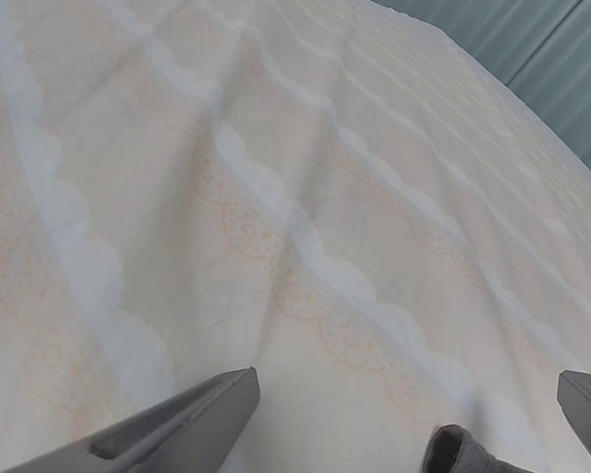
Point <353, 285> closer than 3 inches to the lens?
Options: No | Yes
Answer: No
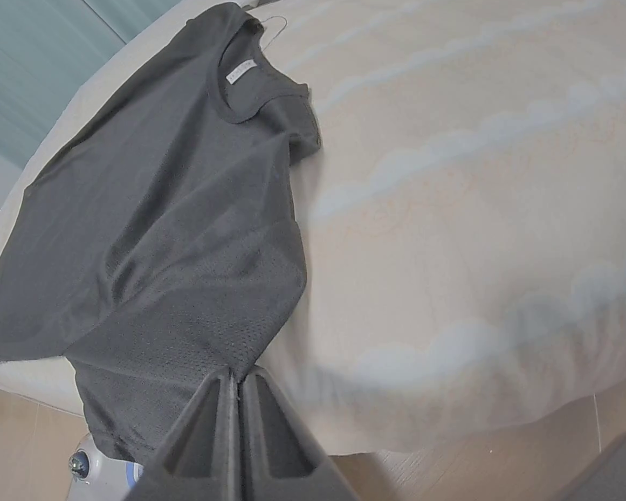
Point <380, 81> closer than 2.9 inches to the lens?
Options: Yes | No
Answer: No
